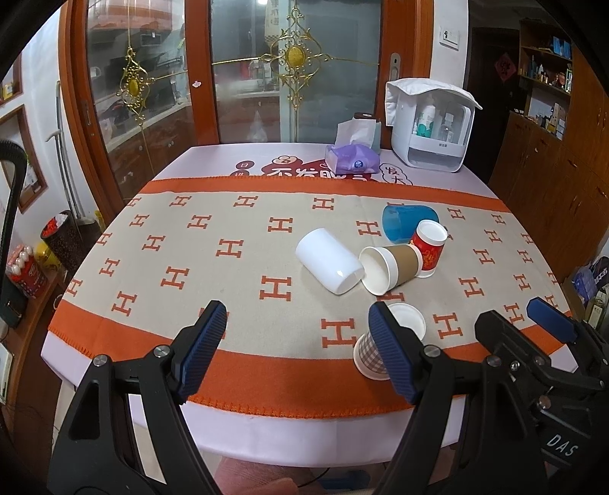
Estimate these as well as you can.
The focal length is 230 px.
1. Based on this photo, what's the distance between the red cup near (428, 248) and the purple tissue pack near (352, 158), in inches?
14.4 inches
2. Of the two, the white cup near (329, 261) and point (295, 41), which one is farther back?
Point (295, 41)
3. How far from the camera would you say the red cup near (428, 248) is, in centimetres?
32.4 centimetres
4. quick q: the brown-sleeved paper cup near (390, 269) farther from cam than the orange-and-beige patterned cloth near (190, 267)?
Nope
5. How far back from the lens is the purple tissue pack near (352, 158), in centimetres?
59.9 centimetres
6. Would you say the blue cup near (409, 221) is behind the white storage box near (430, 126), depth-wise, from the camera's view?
Nope
